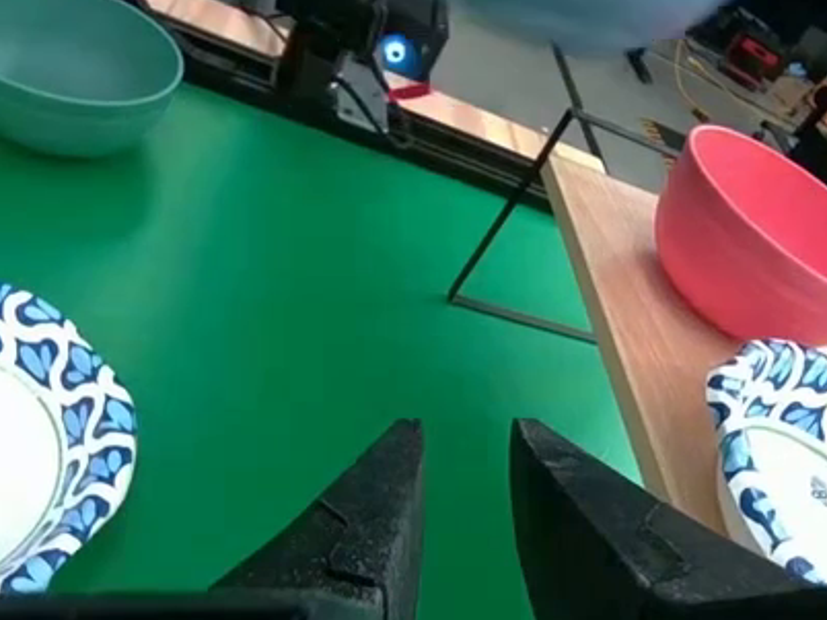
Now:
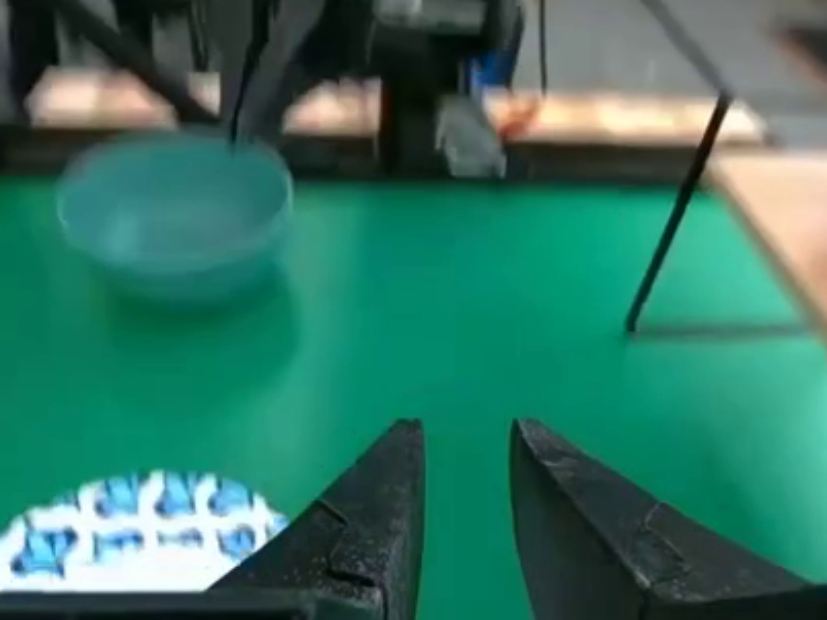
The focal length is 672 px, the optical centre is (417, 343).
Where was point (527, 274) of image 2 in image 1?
[379, 228]
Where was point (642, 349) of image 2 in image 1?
[457, 313]
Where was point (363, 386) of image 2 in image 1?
[200, 270]
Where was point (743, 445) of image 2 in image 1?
[517, 412]
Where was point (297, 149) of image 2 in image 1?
[197, 48]
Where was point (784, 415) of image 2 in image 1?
[556, 399]
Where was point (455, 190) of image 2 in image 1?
[334, 139]
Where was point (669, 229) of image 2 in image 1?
[498, 220]
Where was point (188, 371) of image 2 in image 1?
[26, 206]
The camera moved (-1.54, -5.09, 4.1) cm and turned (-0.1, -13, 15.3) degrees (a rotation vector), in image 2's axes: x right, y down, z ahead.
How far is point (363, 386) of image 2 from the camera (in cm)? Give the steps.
Match in image 1: (200, 270)
Lens distortion: small
Corrected for the turn = (200, 270) rotated by (0.1, 13, -15.3) degrees = (347, 310)
Disparity in y = 310 − 386 = -76 px
Pixels from centre = 310 − 343 = -33 px
Depth = (focal length × move down − pixels from centre × move ahead) ÷ disparity = (672 × (-5.09) − (-33) × 4.1) ÷ (-76) = (-3420.48 − (-135.3)) ÷ (-76) = -3285.18 ÷ (-76) = 43.2 cm
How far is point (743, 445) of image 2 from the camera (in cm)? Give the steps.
Match in image 1: (517, 412)
Lens distortion: small
Corrected for the turn = (517, 412) rotated by (0.1, 13, -15.3) degrees = (695, 363)
Disparity in y = 363 − 445 = -82 px
Pixels from centre = 363 − 343 = 20 px
Depth = (focal length × move down − pixels from centre × move ahead) ÷ disparity = (672 × (-5.09) − 20 × 4.1) ÷ (-82) = (-3420.48 − 82) ÷ (-82) = -3502.48 ÷ (-82) = 42.7 cm
